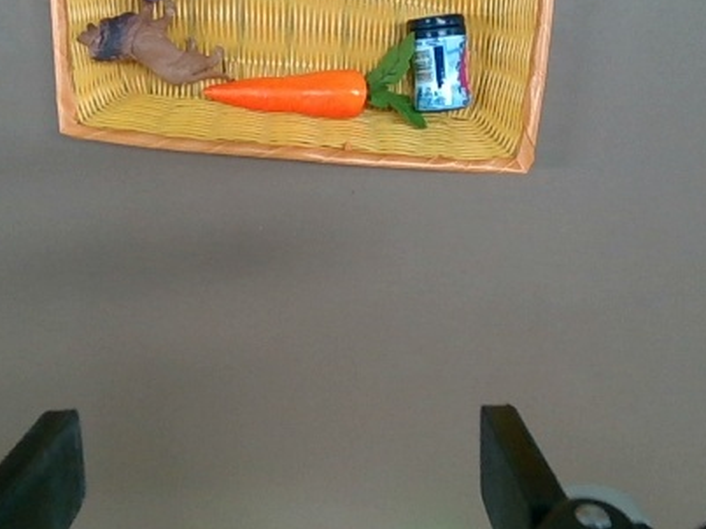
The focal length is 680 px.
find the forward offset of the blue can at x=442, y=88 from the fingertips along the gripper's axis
41.0 cm
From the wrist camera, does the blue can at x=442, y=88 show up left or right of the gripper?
right
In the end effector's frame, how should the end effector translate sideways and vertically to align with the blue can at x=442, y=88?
right by 10.9 cm / up by 8.1 cm
